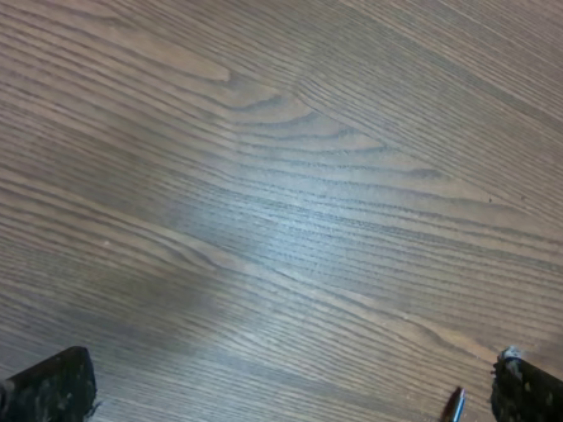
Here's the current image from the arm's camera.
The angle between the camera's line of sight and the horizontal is 78°.
